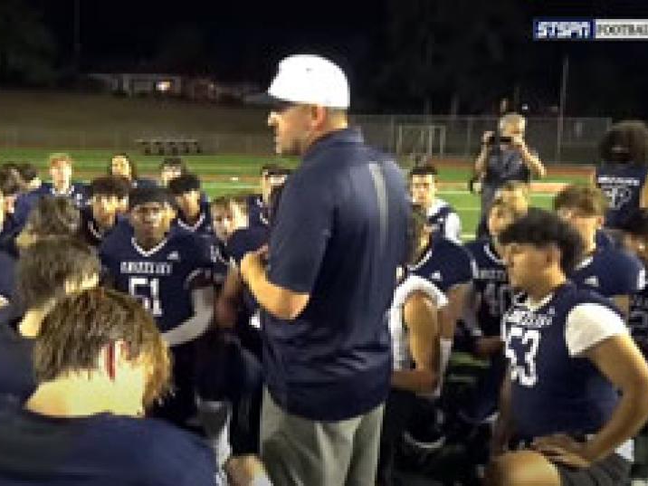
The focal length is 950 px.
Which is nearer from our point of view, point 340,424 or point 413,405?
point 340,424

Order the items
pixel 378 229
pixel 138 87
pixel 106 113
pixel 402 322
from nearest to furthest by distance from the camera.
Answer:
pixel 378 229 → pixel 402 322 → pixel 106 113 → pixel 138 87

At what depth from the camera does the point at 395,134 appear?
36.4m

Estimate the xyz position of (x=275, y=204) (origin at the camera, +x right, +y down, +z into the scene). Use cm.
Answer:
(-15, -12, 304)

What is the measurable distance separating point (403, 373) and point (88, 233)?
3.19m

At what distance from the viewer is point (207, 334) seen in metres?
5.47

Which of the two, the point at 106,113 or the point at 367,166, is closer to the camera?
the point at 367,166

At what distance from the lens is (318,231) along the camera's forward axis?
280cm

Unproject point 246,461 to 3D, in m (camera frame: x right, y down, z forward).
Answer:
(-0.21, 0.59, 2.59)

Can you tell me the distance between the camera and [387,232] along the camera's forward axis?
9.73 feet

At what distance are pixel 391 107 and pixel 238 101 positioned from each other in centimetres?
887

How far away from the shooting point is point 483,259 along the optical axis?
226 inches

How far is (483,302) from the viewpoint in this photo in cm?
576

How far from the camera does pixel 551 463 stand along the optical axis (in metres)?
3.12

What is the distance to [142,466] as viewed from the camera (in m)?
1.68

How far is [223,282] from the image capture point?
5.57 m

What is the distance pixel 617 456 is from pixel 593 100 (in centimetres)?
4750

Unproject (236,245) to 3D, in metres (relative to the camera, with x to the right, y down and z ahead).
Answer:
(-0.53, 0.02, 5.74)

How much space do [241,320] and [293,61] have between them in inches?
111

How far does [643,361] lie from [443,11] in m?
52.8

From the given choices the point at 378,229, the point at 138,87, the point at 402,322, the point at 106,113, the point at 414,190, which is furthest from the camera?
the point at 138,87

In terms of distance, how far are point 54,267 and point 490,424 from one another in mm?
3365

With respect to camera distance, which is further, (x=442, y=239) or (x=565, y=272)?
(x=442, y=239)
